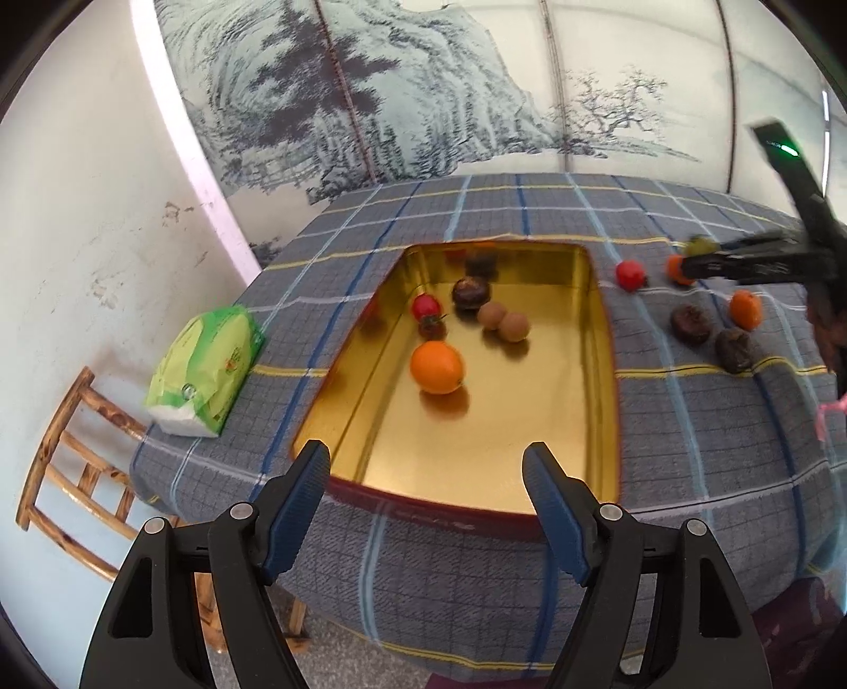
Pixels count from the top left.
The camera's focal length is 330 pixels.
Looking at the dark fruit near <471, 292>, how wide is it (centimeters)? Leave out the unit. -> 3.5
